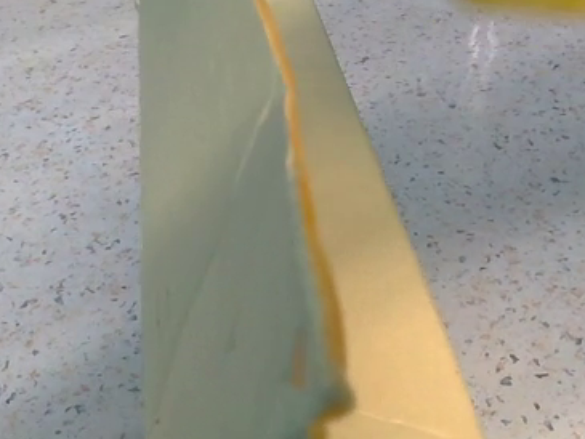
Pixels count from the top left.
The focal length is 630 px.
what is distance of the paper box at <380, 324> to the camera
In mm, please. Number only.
77
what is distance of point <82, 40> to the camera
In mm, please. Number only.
368
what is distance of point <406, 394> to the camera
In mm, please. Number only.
69
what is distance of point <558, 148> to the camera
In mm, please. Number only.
284
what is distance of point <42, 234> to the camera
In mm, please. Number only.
246
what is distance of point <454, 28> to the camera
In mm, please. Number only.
374
